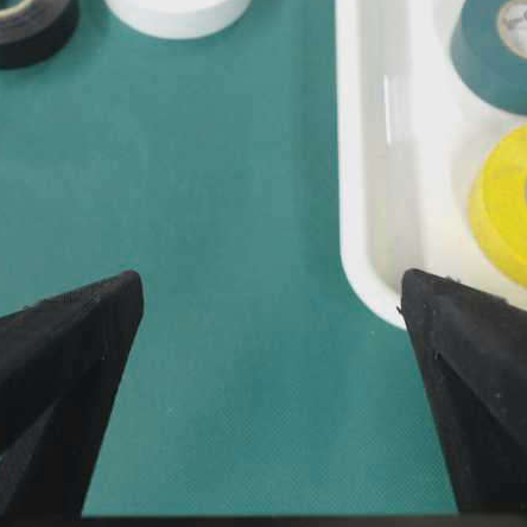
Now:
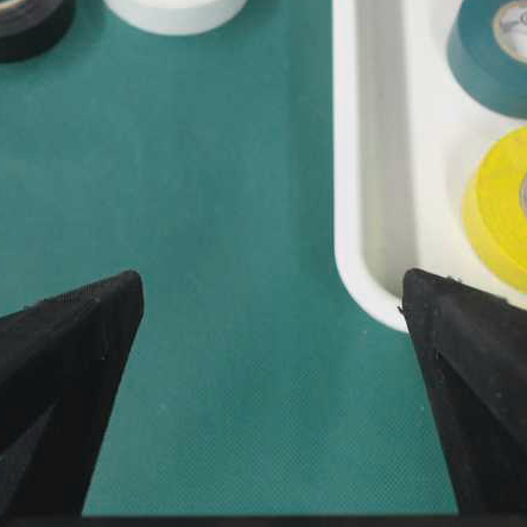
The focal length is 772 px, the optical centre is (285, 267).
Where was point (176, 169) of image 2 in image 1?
[181, 171]
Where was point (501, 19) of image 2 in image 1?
[505, 16]
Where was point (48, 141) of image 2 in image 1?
[53, 146]
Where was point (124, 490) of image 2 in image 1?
[133, 493]
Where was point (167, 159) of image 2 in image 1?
[173, 162]
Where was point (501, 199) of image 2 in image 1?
[507, 197]
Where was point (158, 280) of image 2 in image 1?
[165, 283]
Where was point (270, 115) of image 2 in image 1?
[274, 117]
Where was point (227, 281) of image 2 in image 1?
[233, 283]
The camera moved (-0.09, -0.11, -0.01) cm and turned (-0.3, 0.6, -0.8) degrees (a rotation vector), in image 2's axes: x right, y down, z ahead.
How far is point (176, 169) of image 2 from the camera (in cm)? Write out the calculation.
In image 1: (181, 171)
Lens distortion: small
Corrected for the turn = (181, 171) rotated by (0.3, -0.6, 0.8) degrees = (174, 165)
Shift in y = 165 - 169 = -4 px, too small to triangulate
Depth by eye ≈ 32.2 cm
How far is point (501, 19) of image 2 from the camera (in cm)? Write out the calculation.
In image 1: (505, 16)
Lens distortion: small
Corrected for the turn = (505, 16) rotated by (0.3, -0.6, 0.8) degrees = (500, 15)
Shift in y = 15 - 19 = -4 px, too small to triangulate
Depth by eye ≈ 34.5 cm
